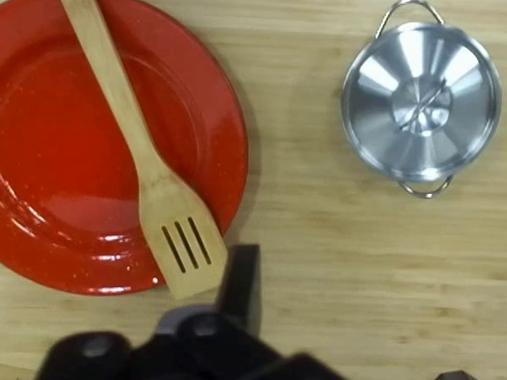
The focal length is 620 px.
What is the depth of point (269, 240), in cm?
55.4
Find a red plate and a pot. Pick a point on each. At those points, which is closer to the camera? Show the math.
Red plate: pixel (28, 151), depth ≈ 52.1 cm
Pot: pixel (420, 96), depth ≈ 46.7 cm
Comparison: 46.7 < 52.1
Closer: pot
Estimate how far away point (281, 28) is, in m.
0.50
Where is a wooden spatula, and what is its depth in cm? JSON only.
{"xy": [181, 233], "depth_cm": 52.0}
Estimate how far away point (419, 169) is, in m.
0.48
